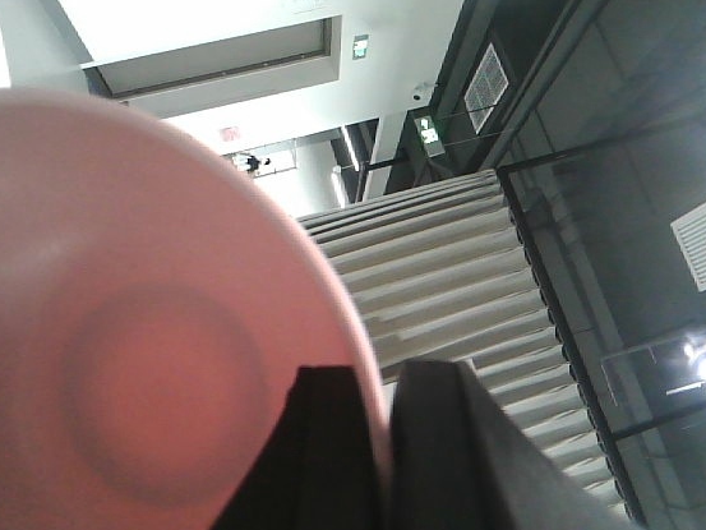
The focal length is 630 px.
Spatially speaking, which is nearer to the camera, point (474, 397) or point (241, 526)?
point (241, 526)

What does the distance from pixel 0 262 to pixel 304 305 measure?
6.7cm

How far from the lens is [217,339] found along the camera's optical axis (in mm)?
148

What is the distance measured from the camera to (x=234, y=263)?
135mm

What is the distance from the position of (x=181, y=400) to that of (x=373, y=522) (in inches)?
3.39

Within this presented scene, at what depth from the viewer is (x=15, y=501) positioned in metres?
0.146

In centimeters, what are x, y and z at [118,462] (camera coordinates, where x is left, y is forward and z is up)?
(5.6, 15.4, -4.7)

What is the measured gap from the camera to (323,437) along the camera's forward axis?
90 mm

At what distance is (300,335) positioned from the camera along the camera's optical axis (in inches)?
5.22

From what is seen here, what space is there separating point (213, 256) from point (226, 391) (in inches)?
1.35

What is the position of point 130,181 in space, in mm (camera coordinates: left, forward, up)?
(43, 122, 16)

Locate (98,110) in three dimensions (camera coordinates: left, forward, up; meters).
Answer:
(0.043, 0.106, 0.026)

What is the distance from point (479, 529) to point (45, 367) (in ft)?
0.382

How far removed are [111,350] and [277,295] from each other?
4.8cm

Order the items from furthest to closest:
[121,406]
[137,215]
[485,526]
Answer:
[121,406] → [137,215] → [485,526]

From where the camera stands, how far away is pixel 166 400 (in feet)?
0.498

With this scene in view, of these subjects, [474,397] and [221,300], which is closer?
[474,397]

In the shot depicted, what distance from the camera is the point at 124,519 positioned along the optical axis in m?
0.151

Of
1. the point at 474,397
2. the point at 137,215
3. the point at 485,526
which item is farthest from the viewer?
the point at 137,215

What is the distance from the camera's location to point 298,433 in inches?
3.60

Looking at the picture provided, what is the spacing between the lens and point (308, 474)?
0.082 m

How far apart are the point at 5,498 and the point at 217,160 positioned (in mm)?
99

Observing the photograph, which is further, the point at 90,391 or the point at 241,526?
the point at 90,391
